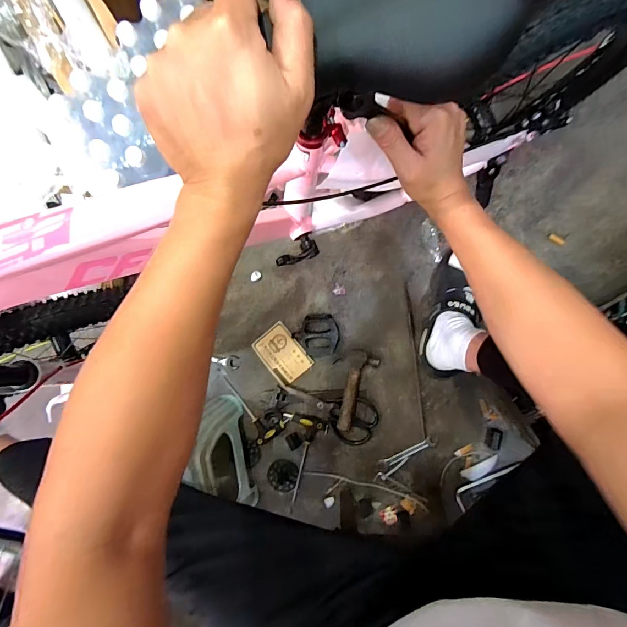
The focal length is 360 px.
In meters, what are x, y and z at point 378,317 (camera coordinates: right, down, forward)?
(0.148, 0.008, 0.821)

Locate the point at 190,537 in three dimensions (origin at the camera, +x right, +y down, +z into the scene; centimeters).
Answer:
(-19.8, 36.0, 58.1)

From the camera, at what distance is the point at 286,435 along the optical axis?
0.851 meters

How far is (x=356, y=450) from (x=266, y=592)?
401mm

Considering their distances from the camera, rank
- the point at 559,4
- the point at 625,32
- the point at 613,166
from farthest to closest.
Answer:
the point at 613,166 > the point at 625,32 > the point at 559,4

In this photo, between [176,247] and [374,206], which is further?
[374,206]

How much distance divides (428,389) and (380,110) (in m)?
0.640

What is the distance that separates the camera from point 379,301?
81.9cm

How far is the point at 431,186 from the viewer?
0.358 metres

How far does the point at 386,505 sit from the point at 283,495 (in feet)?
0.785

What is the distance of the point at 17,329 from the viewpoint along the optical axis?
19.15 inches

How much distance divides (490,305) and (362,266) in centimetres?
48.0

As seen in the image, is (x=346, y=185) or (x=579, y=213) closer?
(x=346, y=185)

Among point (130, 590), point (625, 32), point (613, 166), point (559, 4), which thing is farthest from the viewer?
point (613, 166)

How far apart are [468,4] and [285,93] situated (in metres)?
0.124

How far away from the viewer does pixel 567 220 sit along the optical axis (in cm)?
77.0

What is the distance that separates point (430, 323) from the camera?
0.759 metres

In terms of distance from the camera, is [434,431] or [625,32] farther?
[434,431]

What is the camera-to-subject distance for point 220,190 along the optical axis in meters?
0.232

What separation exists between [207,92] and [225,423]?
70.3 centimetres

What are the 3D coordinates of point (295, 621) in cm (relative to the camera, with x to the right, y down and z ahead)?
(-2.3, 39.4, 46.4)

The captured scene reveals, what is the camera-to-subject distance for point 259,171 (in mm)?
237

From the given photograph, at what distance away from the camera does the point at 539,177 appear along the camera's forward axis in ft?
2.512
